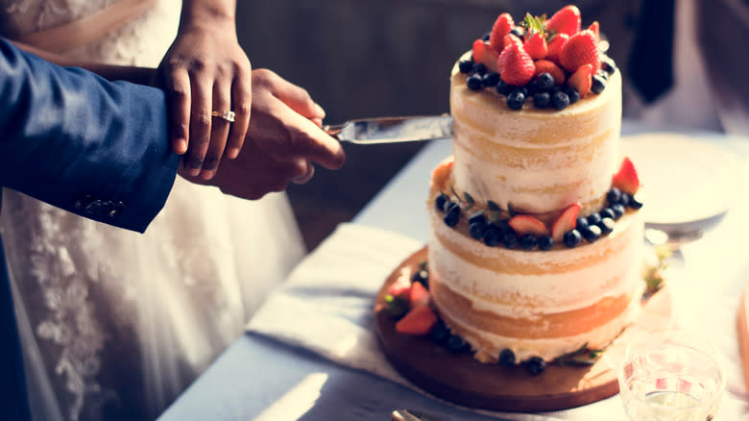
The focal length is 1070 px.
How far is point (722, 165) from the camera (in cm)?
117.4
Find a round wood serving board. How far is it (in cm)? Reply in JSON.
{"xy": [498, 377], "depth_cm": 97.1}
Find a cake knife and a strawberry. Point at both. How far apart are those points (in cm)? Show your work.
Cake knife: at (393, 129), depth ~ 96.5 cm
Strawberry: at (417, 321), depth ~ 102.2 cm
Difference across the image ~ 18.1 cm
Depth difference = 102.2 - 96.5 = 5.7 cm
Total distance = sqrt(difference across the image**2 + depth difference**2) = sqrt(18.1**2 + 5.7**2) = 19.0 cm
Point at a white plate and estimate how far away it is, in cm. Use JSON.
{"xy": [683, 177], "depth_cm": 116.2}
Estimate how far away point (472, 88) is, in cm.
93.9
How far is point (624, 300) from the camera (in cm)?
100.0
